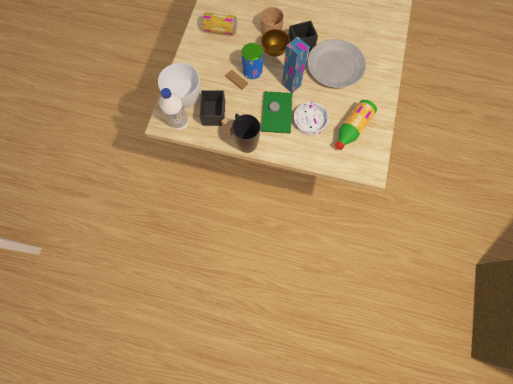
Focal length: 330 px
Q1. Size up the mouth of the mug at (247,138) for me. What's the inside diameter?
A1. about 8.5 centimetres

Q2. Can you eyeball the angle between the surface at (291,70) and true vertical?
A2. about 0 deg

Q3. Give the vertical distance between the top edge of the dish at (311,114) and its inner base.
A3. about 2.4 centimetres

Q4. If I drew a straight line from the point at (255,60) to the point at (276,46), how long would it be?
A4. about 19.1 centimetres

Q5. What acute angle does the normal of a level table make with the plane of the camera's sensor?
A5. about 73 deg

